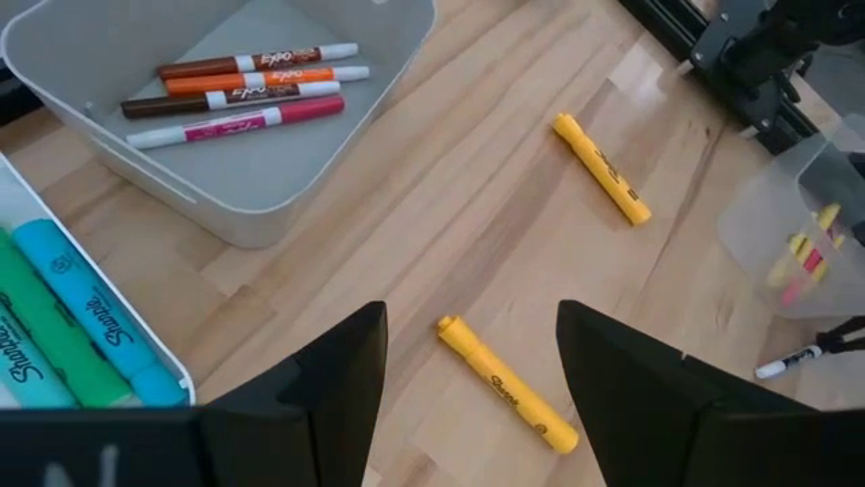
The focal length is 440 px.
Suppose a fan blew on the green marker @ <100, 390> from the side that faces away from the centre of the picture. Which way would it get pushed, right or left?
right

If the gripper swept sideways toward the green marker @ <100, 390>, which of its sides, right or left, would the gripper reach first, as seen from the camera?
right

